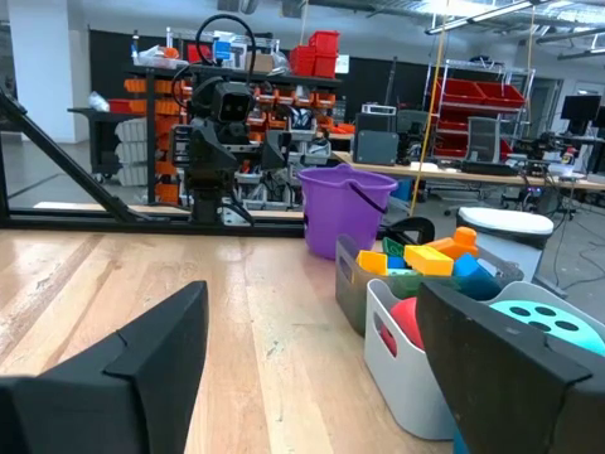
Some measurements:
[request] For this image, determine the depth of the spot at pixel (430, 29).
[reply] 485.3 cm.
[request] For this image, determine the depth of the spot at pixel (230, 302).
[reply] 50.8 cm.
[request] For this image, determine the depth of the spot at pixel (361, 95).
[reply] 472.0 cm.
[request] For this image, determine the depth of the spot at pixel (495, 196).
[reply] 497.3 cm.
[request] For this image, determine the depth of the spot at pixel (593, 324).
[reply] 35.3 cm.
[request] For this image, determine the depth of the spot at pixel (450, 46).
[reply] 506.4 cm.
